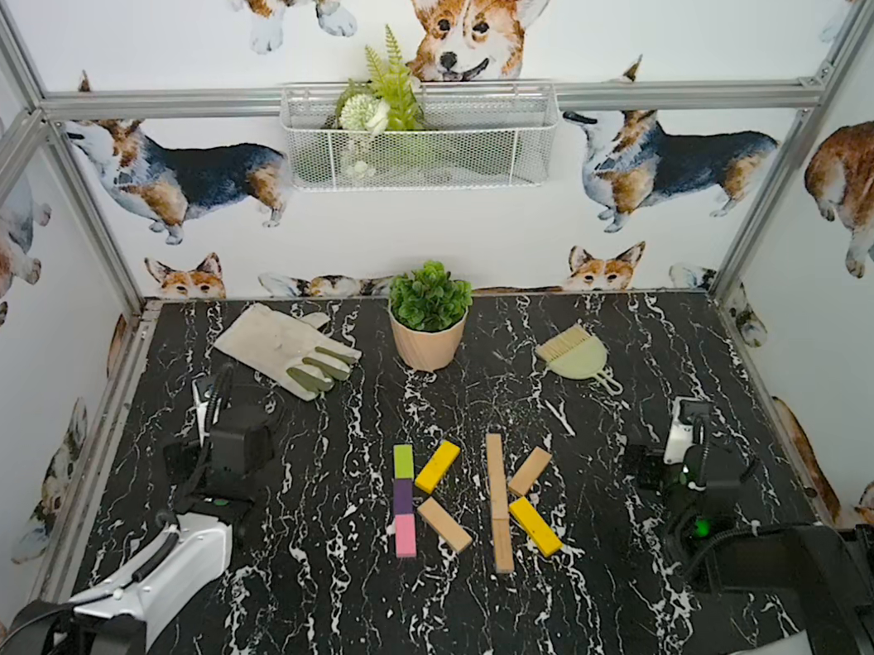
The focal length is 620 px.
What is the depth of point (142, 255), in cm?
119.0
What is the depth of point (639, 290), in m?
1.269
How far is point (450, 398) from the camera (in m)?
1.084
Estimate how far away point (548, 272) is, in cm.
125.6
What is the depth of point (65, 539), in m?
0.957
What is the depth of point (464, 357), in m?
1.145
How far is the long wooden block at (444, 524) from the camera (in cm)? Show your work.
Edge pixels: (421, 501), (467, 547)
Physical size: about 9.5 cm
Apparent size = sqrt((467 - 421)^2 + (547 - 501)^2) = 65 px
Depth = focal length * physical size / apparent size = 620 * 9.5 / 65 = 90.6 cm
